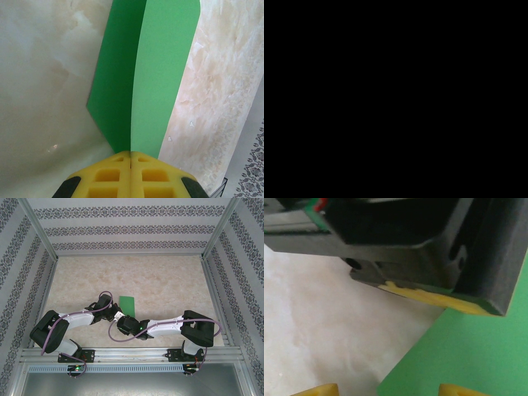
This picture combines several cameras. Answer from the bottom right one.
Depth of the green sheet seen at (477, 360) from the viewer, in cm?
14
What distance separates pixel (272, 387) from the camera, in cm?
11
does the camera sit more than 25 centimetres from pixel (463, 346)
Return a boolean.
false
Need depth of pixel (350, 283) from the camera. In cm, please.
14
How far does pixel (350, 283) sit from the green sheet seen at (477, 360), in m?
0.10
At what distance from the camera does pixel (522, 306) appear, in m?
0.16
